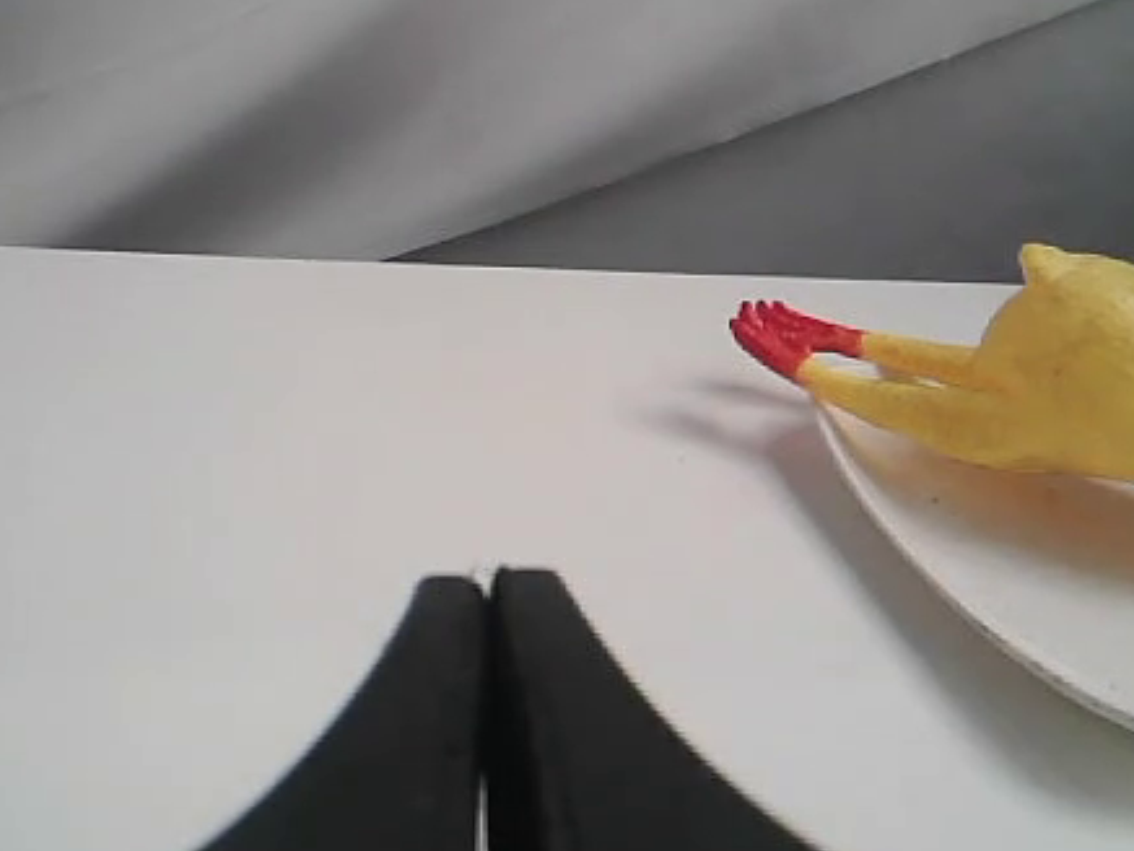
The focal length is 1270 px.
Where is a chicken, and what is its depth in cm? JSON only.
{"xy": [1114, 374], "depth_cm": 44.6}
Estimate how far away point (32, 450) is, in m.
0.52
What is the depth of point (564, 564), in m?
0.47
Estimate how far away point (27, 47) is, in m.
0.84
